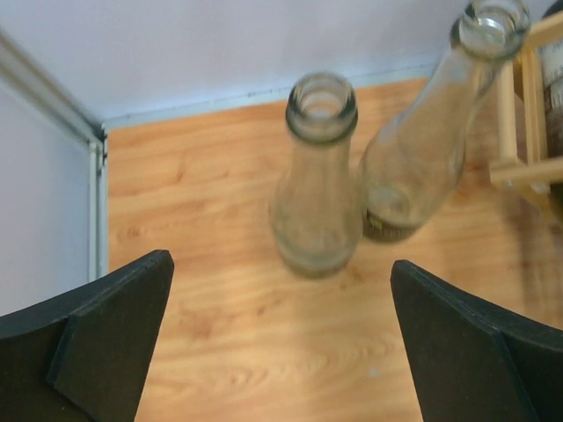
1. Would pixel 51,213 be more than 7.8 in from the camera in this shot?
yes
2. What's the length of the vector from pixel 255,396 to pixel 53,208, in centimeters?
32 cm
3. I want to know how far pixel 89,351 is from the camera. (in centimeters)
9 cm
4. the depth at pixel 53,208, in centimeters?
45 cm
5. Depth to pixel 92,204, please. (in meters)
0.50 m
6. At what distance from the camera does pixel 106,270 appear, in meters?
0.46 m
